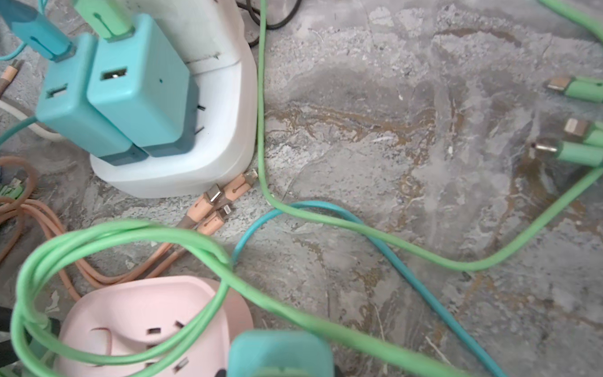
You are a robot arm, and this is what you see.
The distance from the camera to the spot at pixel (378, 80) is 0.179 metres.
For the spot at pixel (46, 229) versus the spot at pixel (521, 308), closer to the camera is the spot at pixel (521, 308).
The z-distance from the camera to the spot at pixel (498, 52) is 0.170 metres.
